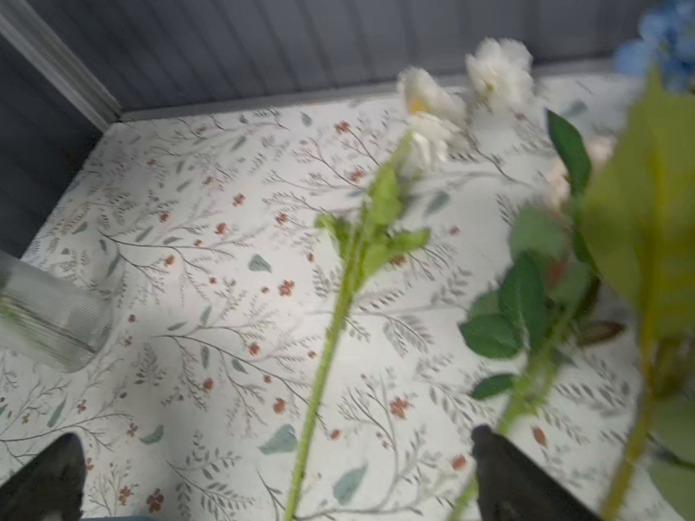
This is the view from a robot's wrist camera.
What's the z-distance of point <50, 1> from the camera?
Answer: Roughly 52.0 cm from the viewpoint.
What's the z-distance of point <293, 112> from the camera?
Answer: Roughly 50.4 cm from the viewpoint.
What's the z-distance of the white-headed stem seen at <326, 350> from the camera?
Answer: Roughly 33.3 cm from the viewpoint.
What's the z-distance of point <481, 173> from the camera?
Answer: Roughly 37.5 cm from the viewpoint.
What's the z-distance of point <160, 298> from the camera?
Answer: Roughly 43.0 cm from the viewpoint.
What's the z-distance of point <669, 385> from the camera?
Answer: Roughly 24.9 cm from the viewpoint.
